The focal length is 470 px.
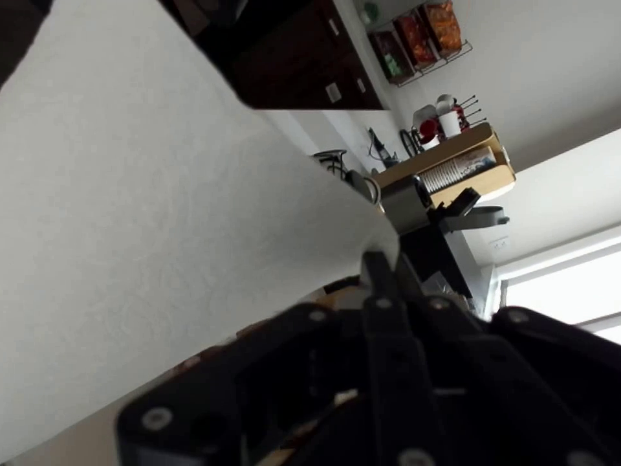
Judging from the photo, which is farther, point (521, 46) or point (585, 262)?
point (585, 262)

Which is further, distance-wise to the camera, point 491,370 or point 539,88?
point 539,88

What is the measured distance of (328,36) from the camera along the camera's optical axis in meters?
2.965

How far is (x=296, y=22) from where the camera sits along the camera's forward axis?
298.9 centimetres

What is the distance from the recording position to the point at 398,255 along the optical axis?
16.4 centimetres

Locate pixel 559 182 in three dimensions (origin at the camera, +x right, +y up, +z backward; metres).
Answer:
(1.714, 0.346, -3.333)

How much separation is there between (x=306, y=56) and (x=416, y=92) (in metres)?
0.894

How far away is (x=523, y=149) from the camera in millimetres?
3336

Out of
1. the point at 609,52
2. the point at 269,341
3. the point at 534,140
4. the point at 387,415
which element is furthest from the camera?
the point at 534,140

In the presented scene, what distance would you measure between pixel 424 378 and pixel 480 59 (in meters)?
3.533

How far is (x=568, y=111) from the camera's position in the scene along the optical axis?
3.165 m

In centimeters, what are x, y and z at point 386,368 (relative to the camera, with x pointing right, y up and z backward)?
(1.5, -2.7, -9.3)

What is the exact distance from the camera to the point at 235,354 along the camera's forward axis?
104mm

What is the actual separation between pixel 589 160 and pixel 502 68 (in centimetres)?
84.3

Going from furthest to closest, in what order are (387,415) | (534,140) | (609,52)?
(534,140) → (609,52) → (387,415)

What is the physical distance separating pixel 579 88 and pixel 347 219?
11.522 ft

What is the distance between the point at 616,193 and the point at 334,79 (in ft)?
6.661

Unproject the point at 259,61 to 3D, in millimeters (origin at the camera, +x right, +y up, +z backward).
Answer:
(-340, 1145, -3158)

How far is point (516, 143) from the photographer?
3339 millimetres

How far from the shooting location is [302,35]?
3013mm

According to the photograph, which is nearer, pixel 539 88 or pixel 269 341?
pixel 269 341

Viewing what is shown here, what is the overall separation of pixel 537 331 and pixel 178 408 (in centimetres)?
8.4

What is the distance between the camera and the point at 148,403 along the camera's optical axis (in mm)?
88
